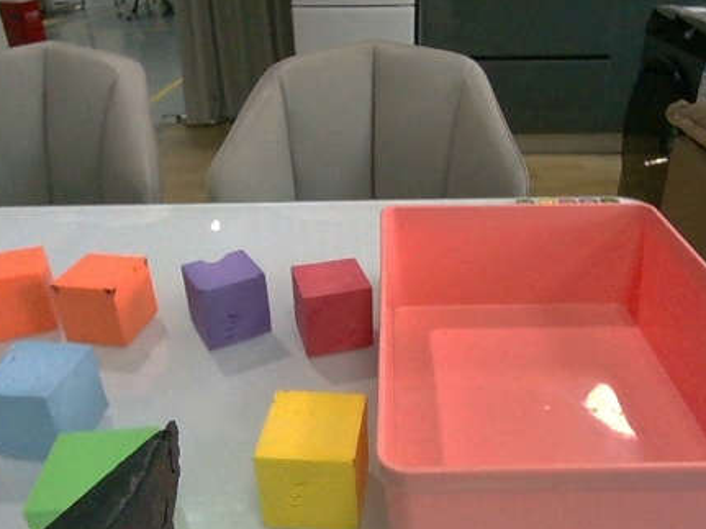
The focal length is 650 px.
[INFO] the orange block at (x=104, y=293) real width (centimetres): 8.7
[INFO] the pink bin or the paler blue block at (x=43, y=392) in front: paler blue block
